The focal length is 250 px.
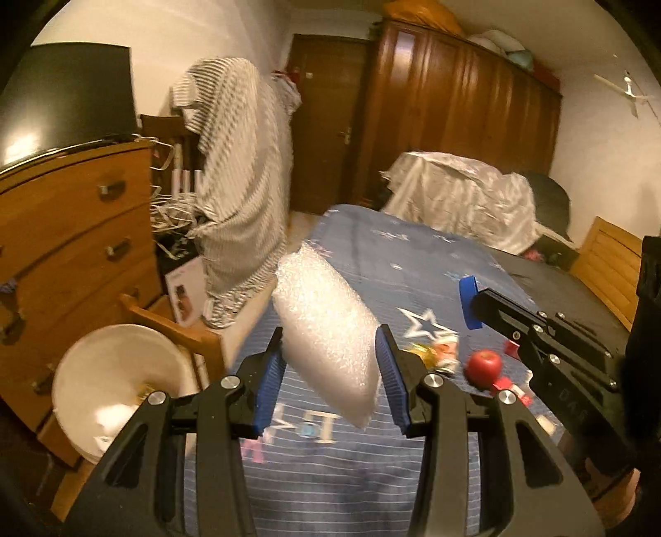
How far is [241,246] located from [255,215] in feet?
0.750

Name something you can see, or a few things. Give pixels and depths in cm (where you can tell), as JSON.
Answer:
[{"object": "white bin", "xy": [112, 372]}, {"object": "white foam wad", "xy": [326, 334]}, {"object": "bed", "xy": [413, 265], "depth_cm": 81.2}]

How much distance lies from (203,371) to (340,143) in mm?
2489

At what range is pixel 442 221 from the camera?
60.96 inches

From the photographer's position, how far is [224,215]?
3.496 feet

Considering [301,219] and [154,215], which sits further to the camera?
[301,219]

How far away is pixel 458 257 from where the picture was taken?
1006 mm

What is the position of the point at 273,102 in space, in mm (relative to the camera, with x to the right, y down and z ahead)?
(-438, -1246, 1488)

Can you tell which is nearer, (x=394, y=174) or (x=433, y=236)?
(x=433, y=236)

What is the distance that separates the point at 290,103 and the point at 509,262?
2.180 metres

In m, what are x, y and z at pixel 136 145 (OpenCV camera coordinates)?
(-0.563, -0.369, 0.486)

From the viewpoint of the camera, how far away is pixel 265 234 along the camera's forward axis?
143.3cm

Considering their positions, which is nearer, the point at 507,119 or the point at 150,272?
the point at 150,272

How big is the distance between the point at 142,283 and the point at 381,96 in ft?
6.768

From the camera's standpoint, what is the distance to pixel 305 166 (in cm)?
246.3

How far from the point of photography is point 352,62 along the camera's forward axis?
190.9cm

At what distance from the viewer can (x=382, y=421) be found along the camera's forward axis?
30.7 centimetres

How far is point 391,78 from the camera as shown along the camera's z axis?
1.595m
